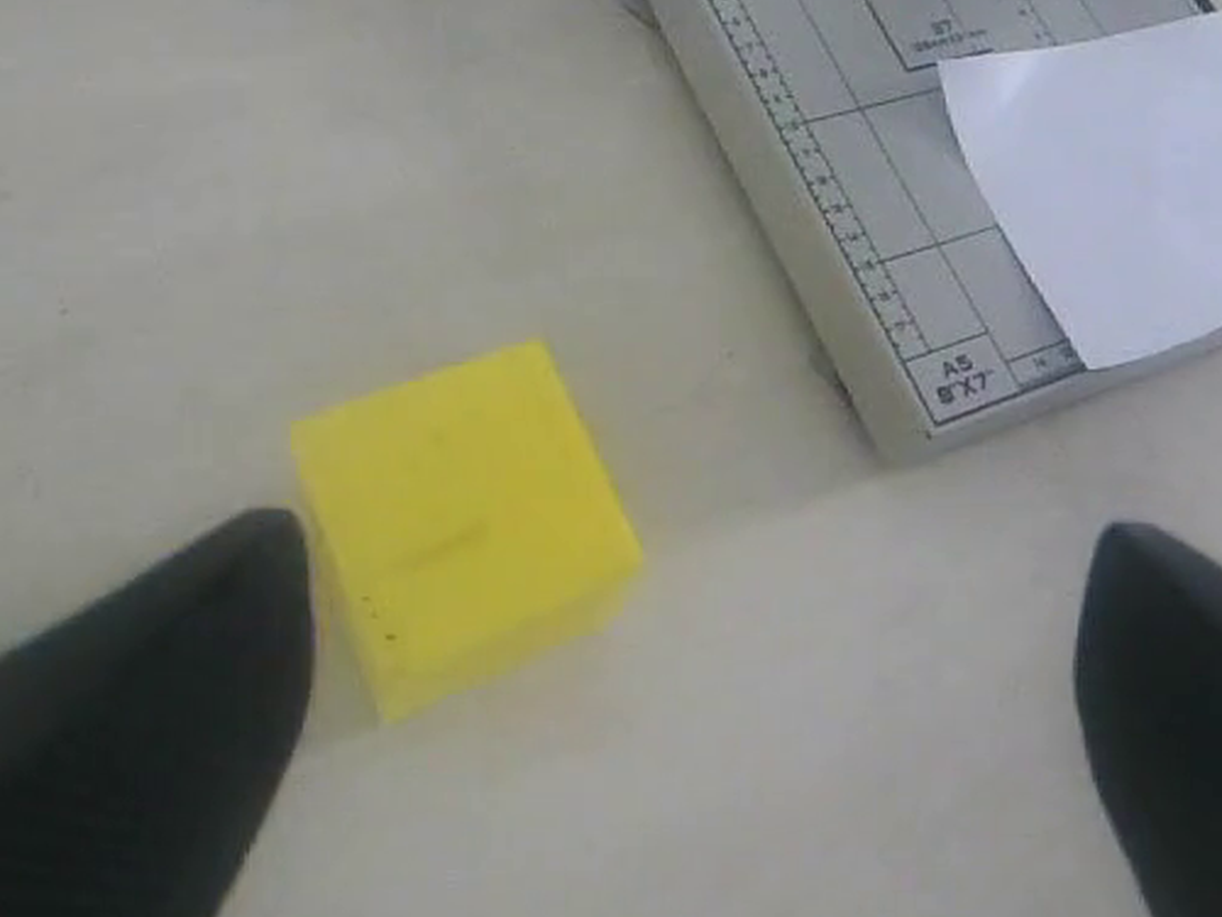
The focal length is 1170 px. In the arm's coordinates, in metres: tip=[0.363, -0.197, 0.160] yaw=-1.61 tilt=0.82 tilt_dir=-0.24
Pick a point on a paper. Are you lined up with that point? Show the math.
Paper: at (1191, 172)
Where the gripper would land if lowered straight down: (516, 772)
Gap right in the picture ≈ 0.197 m
Gap up in the picture ≈ 0.184 m
Picture right, in the arm's axes = (cos(yaw), sin(yaw)) = (cos(-1.61), sin(-1.61)) = (-0.039, -0.999)
Picture up, in the arm's axes = (-sin(yaw), cos(yaw)) = (0.999, -0.039)
Move = gap right × picture right + gap up × picture up = 0.197 × (-0.039, -0.999) + 0.184 × (0.999, -0.039) = (0.176, -0.204) m
Target = tip + move = (0.363, -0.197) + (0.176, -0.204) = (0.539, -0.401) m
Distance to move = √(0.176² + (-0.204)²) = 0.269 m
Lined up (within 0.02 m)? 0.269 ≥ 0.02, so no
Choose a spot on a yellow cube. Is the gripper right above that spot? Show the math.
Yellow cube: at (480, 546)
Where the gripper would land if lowered straight down: (516, 772)
Gap right in the picture ≈ -0.018 m
Gap up in the picture ≈ 0.040 m
Picture right, in the arm's axes = (cos(yaw), sin(yaw)) = (cos(-1.61), sin(-1.61)) = (-0.039, -0.999)
Picture up, in the arm's axes = (-sin(yaw), cos(yaw)) = (0.999, -0.039)
Move = gap right × picture right + gap up × picture up = -0.018 × (-0.039, -0.999) + 0.040 × (0.999, -0.039) = (0.041, 0.016) m
Target = tip + move = (0.363, -0.197) + (0.041, 0.016) = (0.404, -0.181) m
Distance to move = √(0.041² + 0.016²) = 0.044 m
Lined up (within 0.02 m)? 0.044 ≥ 0.02, so no
